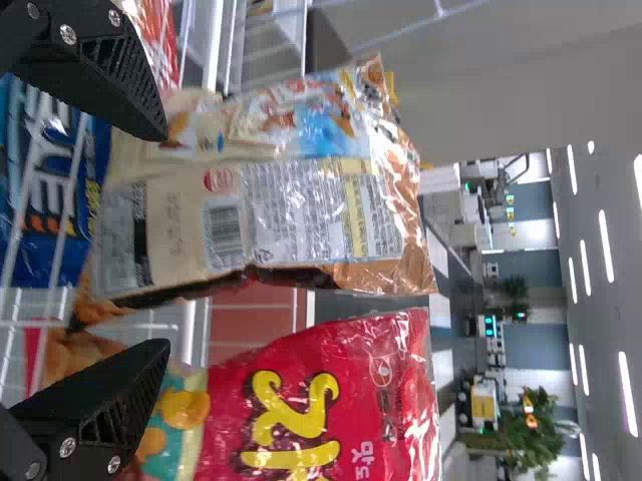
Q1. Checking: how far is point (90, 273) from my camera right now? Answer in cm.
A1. 20.9 cm

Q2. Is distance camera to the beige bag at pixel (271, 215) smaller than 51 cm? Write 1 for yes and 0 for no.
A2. 1

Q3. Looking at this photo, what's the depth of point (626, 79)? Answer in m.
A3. 1.382 m

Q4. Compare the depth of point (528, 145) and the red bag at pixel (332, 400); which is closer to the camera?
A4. the red bag at pixel (332, 400)

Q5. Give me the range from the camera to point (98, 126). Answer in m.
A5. 0.286 m

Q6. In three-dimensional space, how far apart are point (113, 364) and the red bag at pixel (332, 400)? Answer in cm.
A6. 10.2 cm

